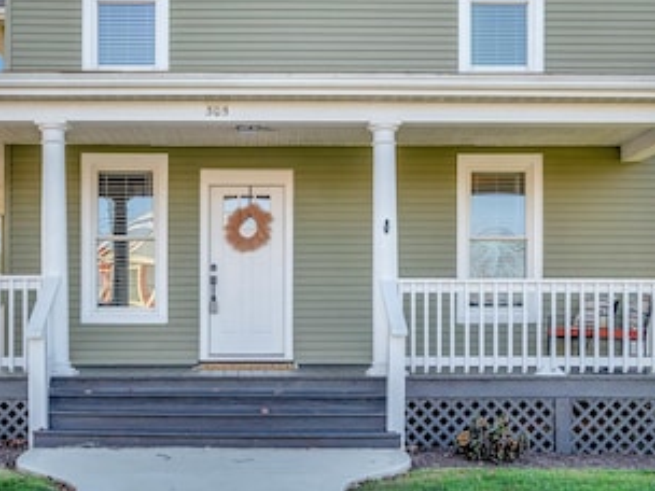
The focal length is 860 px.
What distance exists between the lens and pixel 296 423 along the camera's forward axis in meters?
7.74

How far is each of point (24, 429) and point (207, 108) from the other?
11.4 feet

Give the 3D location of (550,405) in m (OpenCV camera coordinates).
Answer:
(2.09, 1.51, 8.35)

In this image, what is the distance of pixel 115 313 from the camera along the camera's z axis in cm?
963

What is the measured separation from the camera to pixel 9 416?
793cm

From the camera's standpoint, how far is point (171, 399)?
7.90 m

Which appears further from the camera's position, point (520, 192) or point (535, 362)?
point (520, 192)

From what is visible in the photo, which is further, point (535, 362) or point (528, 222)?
point (528, 222)

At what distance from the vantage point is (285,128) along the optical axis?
8.67 m

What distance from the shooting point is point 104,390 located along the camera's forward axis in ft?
25.9

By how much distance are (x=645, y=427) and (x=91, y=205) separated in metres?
6.20

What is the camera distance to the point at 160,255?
971 centimetres

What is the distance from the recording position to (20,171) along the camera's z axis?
949cm

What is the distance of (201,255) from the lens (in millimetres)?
9767

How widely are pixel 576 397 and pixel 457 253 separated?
228 centimetres

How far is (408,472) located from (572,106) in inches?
149

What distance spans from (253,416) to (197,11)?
15.4 ft

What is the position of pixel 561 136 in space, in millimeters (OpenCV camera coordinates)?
(2494, -1175, 9347)

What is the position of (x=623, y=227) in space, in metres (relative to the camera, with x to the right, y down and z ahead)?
(3.41, -0.22, 10.18)

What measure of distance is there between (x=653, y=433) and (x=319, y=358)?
11.6 feet
